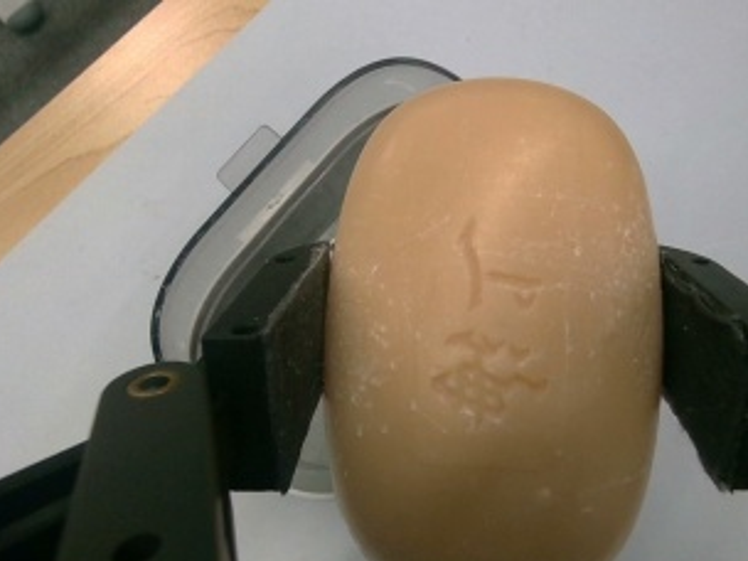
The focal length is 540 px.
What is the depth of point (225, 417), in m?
0.075
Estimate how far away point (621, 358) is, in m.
0.086
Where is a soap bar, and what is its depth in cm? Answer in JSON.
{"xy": [493, 321], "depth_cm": 8.2}
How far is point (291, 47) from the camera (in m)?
0.230
